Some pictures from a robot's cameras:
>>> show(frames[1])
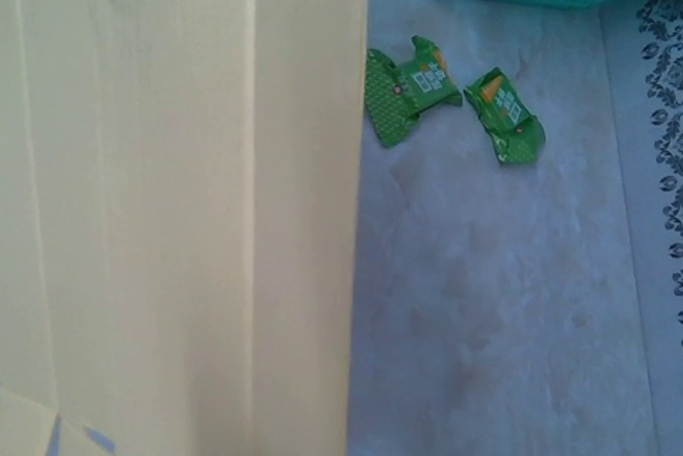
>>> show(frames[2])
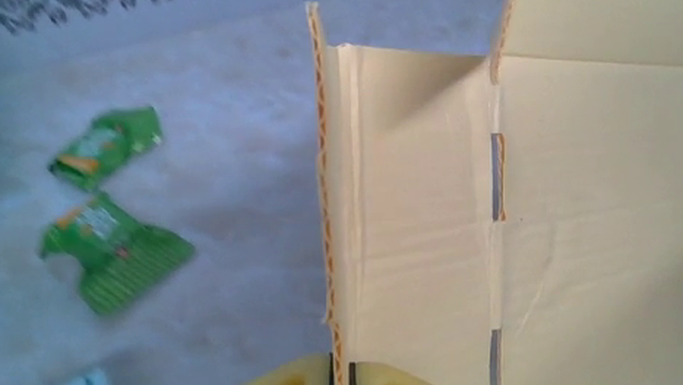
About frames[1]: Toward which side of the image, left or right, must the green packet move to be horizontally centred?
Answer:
Left
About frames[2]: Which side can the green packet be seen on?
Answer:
Left
